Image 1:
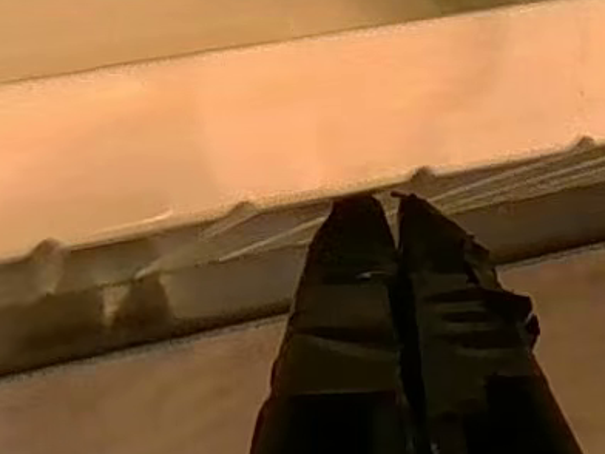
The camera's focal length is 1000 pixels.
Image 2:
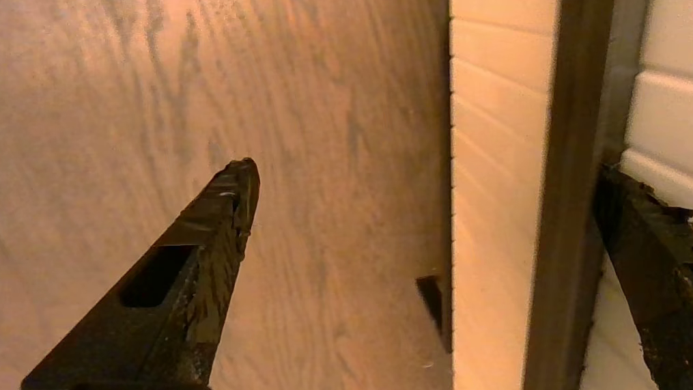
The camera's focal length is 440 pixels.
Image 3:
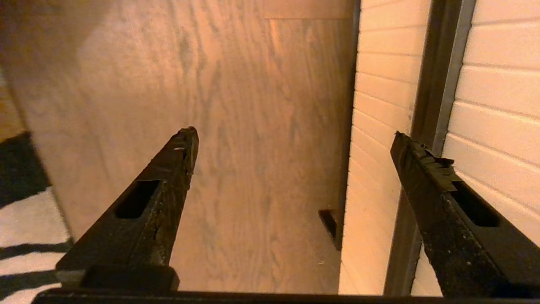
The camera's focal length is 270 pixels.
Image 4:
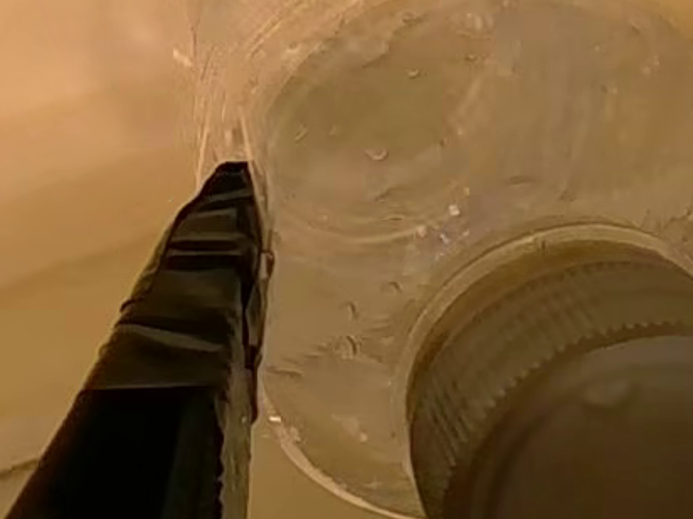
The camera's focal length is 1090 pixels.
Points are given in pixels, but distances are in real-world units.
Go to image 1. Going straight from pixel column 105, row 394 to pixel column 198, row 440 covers 5.5 centimeters.
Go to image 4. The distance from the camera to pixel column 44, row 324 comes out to 25.0 centimeters.
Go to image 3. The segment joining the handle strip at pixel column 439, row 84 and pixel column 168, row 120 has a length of 36.2 centimeters.
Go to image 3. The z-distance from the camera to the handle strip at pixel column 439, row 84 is 17.7 centimeters.
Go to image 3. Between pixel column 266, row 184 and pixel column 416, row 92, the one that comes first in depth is pixel column 416, row 92.
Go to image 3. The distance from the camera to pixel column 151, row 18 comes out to 36.6 centimeters.
